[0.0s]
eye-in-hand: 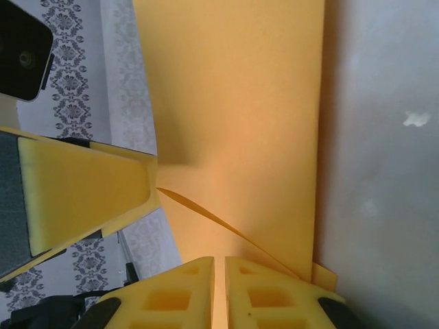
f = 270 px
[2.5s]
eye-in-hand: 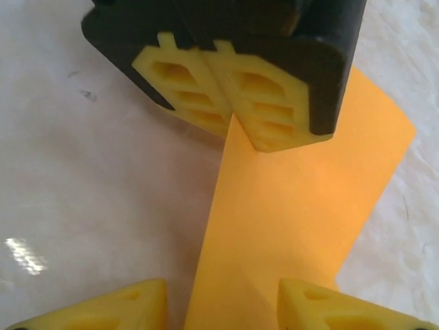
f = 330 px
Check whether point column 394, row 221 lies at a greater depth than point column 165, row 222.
Yep

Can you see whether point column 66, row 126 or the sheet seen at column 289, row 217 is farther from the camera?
The sheet seen at column 289, row 217

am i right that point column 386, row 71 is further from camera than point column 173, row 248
Yep

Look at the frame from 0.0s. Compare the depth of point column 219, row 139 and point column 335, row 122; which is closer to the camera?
Point column 335, row 122

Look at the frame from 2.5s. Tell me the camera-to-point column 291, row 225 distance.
Approx. 13.1 cm

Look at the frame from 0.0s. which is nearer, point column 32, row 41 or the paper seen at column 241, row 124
The paper seen at column 241, row 124

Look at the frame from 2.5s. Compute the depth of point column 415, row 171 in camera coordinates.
Approx. 19.4 cm

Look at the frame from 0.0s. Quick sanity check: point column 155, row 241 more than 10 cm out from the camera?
Yep

